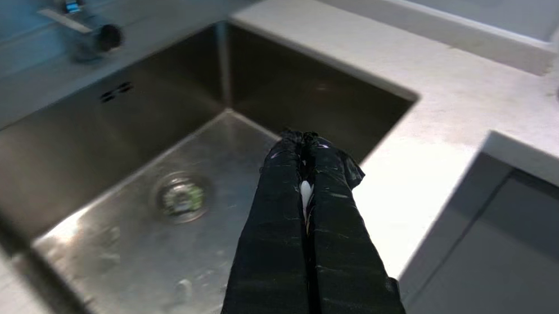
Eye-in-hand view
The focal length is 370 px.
Along the camera's viewing axis, the spot at (14, 44) is 517 millimeters out.
Along the camera's viewing axis, the spot at (496, 188) is 542 millimeters out.
Along the camera's viewing axis, the spot at (419, 141) is 458 millimeters out.
Along the camera's viewing axis, the spot at (75, 208) is 601 millimeters out.
Along the camera's viewing axis, the spot at (61, 127) is 525 millimeters out.
Along the camera's viewing axis, the spot at (521, 17) is 564 millimeters out.
In this image, the depth of the spot at (465, 296) is roughly 719 millimeters.
Between the spot at (521, 17) and the spot at (75, 208), the distance is 762 millimeters.
